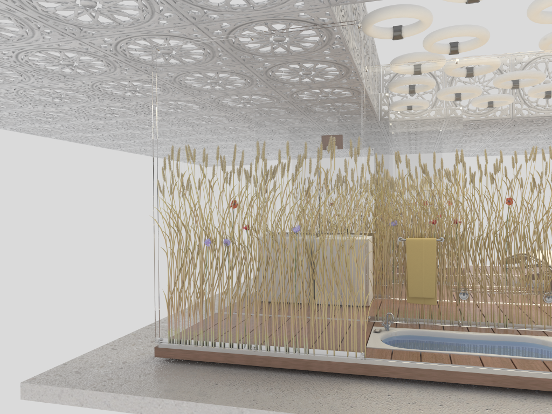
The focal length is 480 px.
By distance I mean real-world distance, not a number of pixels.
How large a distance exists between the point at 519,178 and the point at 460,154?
0.58 m

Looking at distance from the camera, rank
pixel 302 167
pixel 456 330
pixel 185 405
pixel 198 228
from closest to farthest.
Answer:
pixel 185 405 < pixel 302 167 < pixel 198 228 < pixel 456 330

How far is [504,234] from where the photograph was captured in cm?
453

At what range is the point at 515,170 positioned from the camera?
4496 millimetres

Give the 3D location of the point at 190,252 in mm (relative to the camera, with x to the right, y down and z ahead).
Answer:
(-731, 387, 4065)

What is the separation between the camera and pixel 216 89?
157 inches

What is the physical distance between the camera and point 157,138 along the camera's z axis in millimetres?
4148

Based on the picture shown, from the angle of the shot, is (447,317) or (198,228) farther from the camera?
(447,317)

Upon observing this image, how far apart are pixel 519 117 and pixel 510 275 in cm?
149

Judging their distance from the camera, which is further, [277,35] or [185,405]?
[277,35]

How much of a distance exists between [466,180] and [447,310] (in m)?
1.28

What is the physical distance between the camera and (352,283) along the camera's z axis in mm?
3682

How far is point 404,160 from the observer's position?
4778mm

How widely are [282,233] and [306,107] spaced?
40.2 inches

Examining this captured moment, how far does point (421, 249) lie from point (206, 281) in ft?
6.93

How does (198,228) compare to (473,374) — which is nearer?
(473,374)

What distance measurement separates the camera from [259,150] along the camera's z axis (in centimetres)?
389

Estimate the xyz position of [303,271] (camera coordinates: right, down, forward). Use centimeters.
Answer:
(22, 51, 379)

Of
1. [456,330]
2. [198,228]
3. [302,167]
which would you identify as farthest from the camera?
[456,330]

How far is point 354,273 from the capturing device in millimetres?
3678

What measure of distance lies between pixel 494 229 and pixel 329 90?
217cm

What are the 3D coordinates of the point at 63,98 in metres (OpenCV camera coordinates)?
(-3.10, -1.58, 6.97)

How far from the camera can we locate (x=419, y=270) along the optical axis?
466 cm
